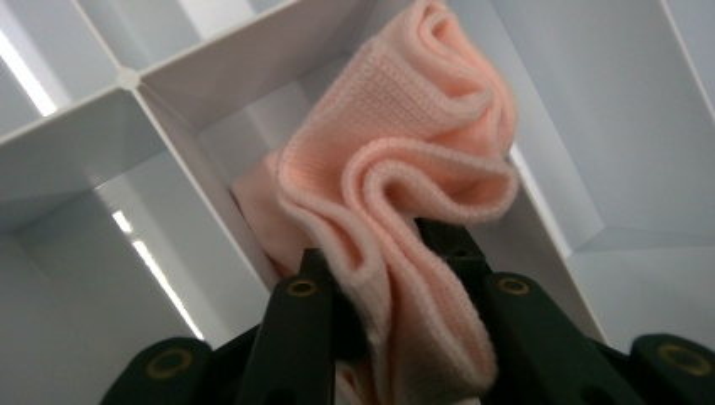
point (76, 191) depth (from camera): 103 mm
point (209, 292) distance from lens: 116 mm
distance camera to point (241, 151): 116 mm
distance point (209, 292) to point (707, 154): 151 mm
